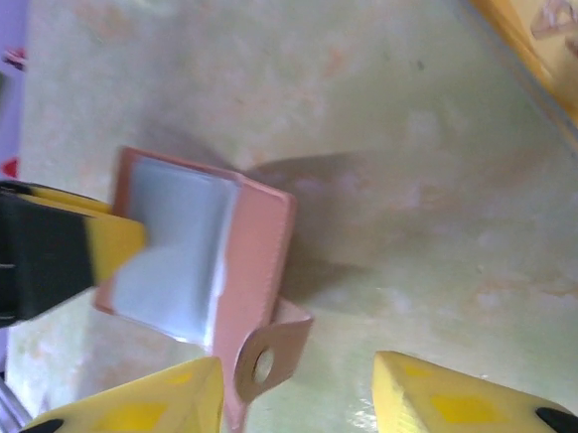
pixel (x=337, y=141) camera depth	17.4 centimetres
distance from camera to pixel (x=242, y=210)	19.3 centimetres
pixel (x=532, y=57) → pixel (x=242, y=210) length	13.1 centimetres
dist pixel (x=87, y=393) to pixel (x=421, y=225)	34.2 centimetres
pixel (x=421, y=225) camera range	14.5 centimetres
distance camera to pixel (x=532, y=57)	11.2 centimetres
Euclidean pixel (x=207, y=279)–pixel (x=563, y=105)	17.3 centimetres
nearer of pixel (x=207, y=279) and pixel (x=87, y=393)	pixel (x=207, y=279)
